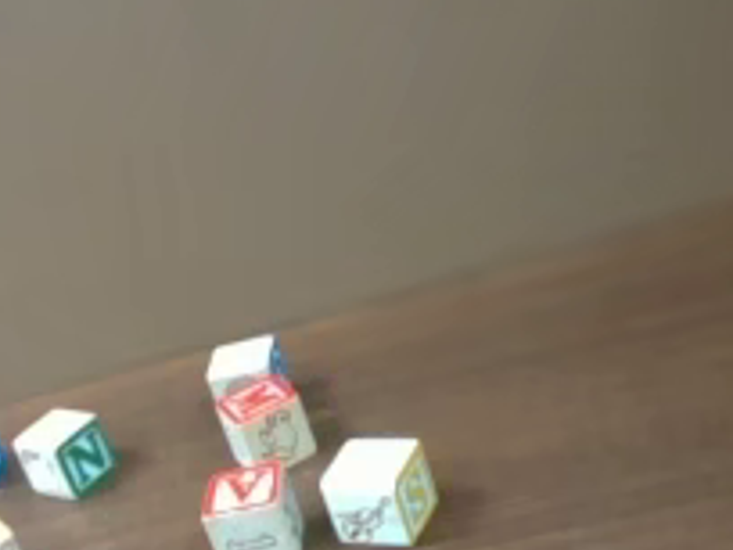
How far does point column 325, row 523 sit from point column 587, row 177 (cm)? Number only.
25.9
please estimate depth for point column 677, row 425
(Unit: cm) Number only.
45.5
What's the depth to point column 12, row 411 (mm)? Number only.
641
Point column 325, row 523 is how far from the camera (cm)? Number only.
46.0
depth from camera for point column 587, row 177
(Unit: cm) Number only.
62.5
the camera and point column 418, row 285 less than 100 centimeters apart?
Yes.
